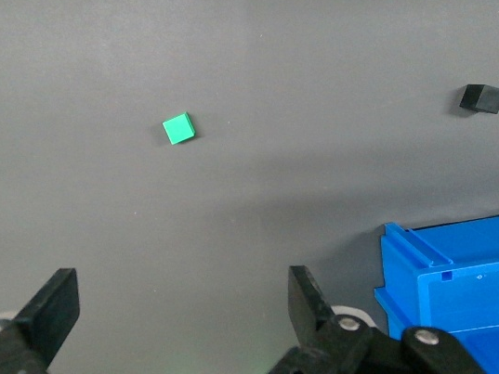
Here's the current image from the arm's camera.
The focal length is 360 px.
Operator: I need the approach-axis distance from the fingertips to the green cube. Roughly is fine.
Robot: 39 cm
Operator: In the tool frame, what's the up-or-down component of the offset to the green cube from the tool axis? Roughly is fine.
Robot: up by 7 cm
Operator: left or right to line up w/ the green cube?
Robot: left
